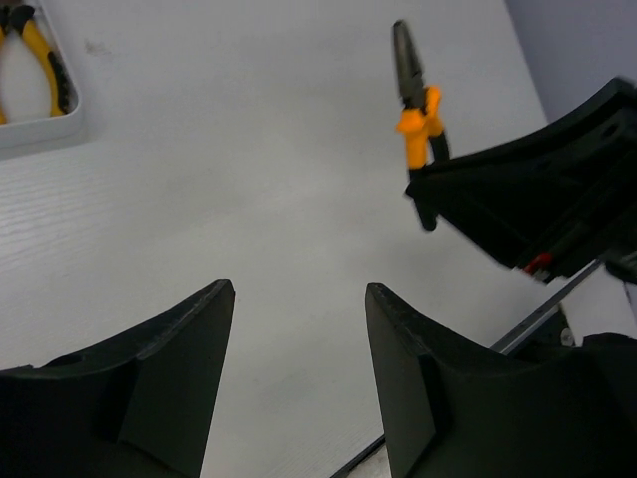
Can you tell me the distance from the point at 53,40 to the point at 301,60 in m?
0.225

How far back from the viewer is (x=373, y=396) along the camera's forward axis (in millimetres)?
403

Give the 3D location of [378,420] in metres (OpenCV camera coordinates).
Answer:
(0.062, 0.189, 0.402)

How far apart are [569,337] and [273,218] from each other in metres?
0.480

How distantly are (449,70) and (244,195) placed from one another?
35.3 cm

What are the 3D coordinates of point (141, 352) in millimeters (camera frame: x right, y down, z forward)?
(-36, 23, 79)

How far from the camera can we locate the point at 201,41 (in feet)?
1.208

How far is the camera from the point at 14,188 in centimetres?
28.1

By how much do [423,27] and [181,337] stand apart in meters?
0.554

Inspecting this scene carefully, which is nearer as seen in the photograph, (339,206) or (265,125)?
(265,125)

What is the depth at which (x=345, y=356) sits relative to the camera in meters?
0.394

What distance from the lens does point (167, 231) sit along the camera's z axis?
0.329m

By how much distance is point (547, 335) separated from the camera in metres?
0.543

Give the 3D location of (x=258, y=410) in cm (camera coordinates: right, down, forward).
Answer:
(-5.4, 15.3, 34.4)

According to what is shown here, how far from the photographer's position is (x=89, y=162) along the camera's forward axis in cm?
30.8

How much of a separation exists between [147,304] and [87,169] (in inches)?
4.62

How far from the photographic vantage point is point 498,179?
0.701 feet

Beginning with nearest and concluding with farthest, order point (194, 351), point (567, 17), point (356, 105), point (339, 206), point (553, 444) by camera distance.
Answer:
point (553, 444), point (194, 351), point (339, 206), point (356, 105), point (567, 17)

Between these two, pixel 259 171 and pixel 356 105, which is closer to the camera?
pixel 259 171

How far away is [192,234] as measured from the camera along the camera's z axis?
0.339 metres

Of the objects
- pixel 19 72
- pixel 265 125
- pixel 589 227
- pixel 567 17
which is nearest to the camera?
pixel 589 227

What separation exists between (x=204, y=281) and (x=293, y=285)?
0.085 meters

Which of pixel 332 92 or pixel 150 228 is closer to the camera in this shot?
pixel 150 228
